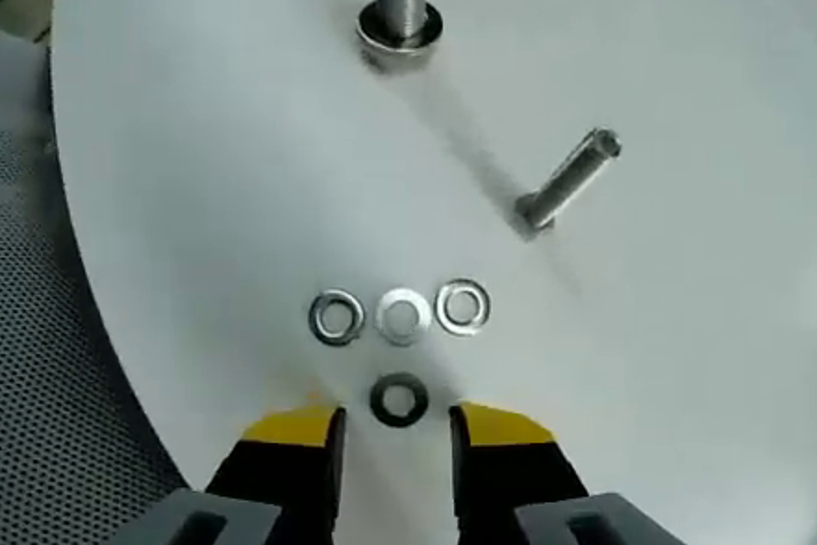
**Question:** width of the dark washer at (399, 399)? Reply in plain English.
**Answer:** About 2.0 cm.

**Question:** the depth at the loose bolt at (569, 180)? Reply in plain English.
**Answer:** That's 10.3 cm.

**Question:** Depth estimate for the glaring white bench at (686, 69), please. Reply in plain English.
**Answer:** The depth is 16.3 cm.

